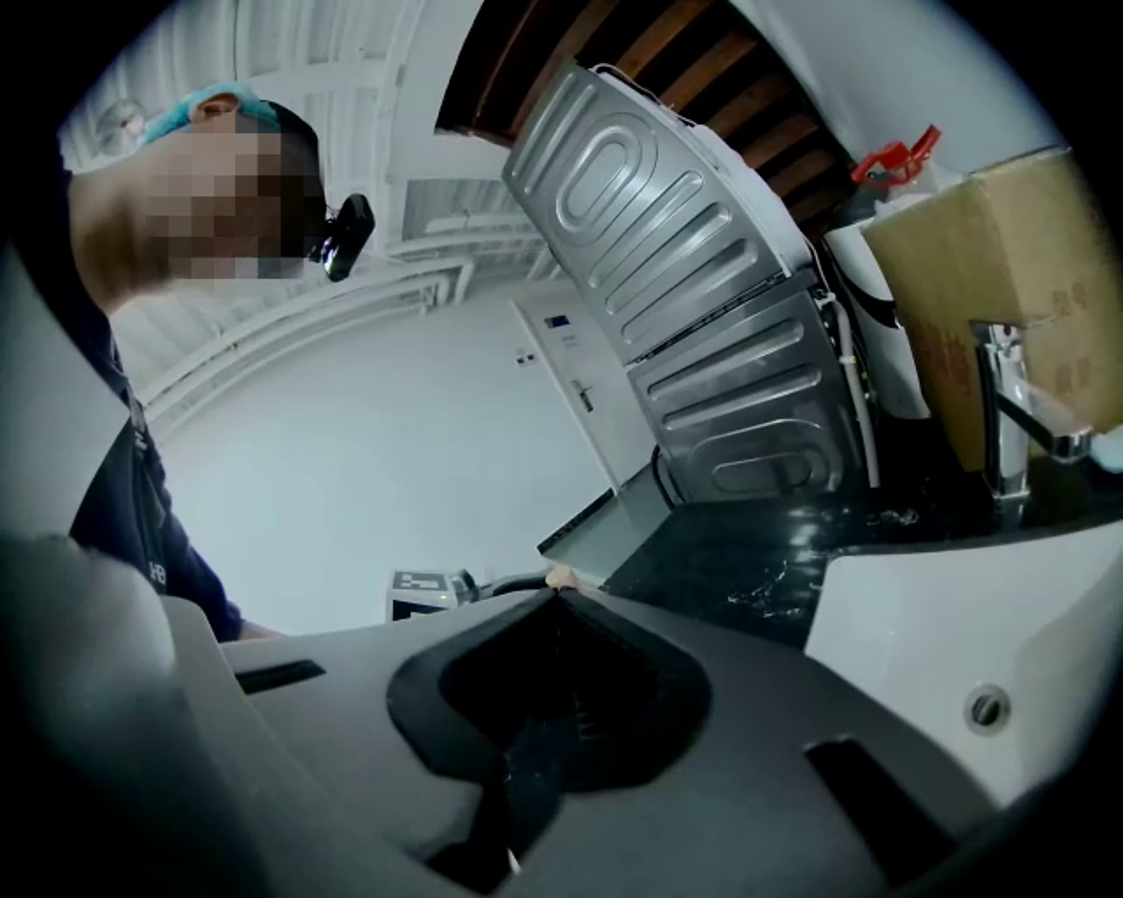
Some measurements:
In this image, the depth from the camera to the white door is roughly 259 cm.
